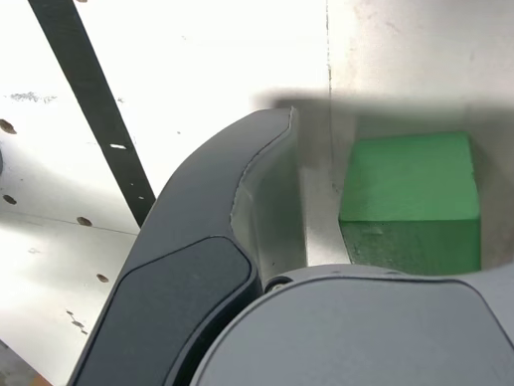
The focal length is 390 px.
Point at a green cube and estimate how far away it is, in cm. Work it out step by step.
Position in the image: (410, 209)
Opposite edges: (341, 211), (477, 201)
Size in pixels = √((477 − 341)² + (211 − 201)²) = 136 px
Actual size ≈ 3.8 cm
Depth = focal length × actual size ÷ size in pixels = 390 × 3.8 ÷ 136 = 10.9 cm
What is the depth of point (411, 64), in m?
0.122
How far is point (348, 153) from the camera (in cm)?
15.1
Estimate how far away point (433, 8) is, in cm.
11.0
